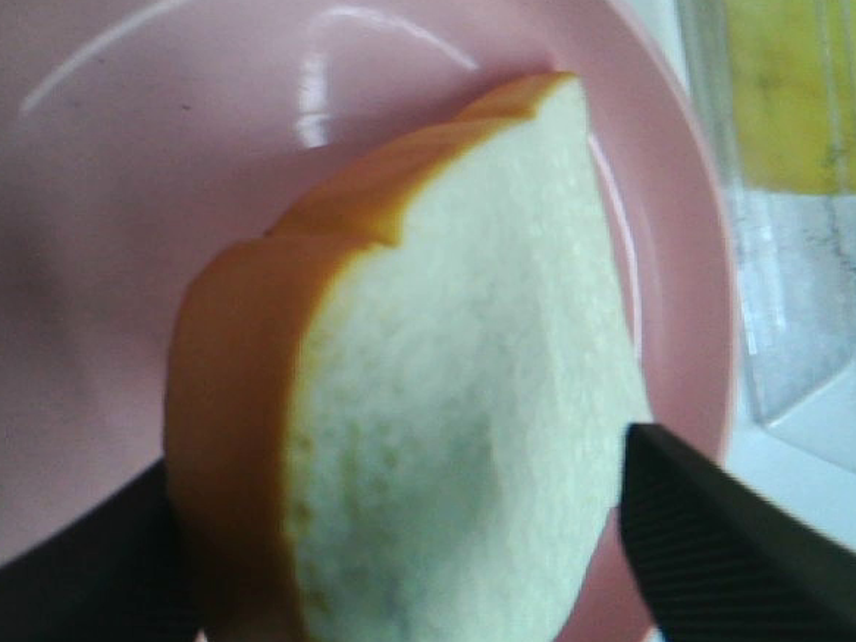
Operator: Would moving the gripper 2 centimetres in its pointing direction leave it still before the pink plate near (91, 188)?
Robot: yes
Operator: Exercise: find the lateral displacement from the fingertips to the pink plate near (91, 188).
Robot: Roughly 6.2 centimetres to the left.
